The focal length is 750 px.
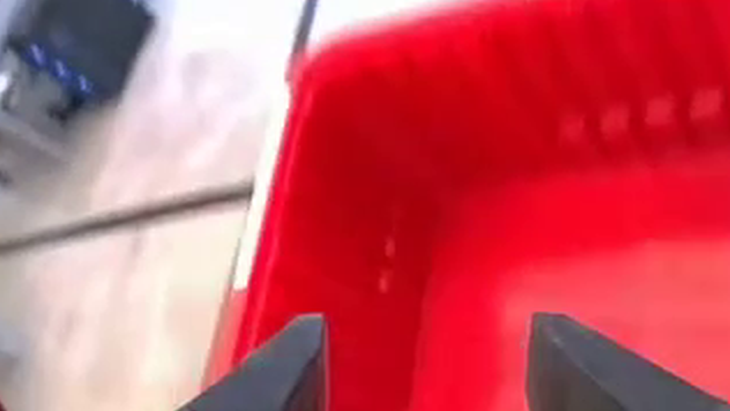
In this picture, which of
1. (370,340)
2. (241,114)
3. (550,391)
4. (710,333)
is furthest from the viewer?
(241,114)

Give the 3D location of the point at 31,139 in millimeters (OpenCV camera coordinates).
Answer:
(-1464, -288, 3271)

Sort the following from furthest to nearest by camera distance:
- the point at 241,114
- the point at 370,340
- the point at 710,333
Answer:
the point at 241,114
the point at 370,340
the point at 710,333

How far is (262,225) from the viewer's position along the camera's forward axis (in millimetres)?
496

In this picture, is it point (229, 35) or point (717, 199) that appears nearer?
point (717, 199)

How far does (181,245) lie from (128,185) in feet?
1.86

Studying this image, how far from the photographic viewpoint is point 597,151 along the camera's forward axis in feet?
1.91

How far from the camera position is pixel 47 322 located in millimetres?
2841

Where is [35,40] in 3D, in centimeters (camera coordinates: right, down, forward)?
(-136.6, -68.4, 309.7)

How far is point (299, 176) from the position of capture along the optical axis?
0.52 m

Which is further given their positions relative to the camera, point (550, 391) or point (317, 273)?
point (317, 273)

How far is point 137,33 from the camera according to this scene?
3.45 metres

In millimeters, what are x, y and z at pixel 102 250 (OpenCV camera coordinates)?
(-999, 172, 2841)

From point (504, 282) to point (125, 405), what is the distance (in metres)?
1.99

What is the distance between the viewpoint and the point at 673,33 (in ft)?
1.51

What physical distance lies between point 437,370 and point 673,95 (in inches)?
10.86

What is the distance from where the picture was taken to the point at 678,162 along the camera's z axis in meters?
0.57

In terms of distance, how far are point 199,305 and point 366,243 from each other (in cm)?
183.5

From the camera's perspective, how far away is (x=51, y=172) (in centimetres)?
347.1

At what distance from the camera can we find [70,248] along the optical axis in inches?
118.94

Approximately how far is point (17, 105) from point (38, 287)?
1.01 meters

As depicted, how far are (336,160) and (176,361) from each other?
1.86 m

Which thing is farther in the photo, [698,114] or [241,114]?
[241,114]
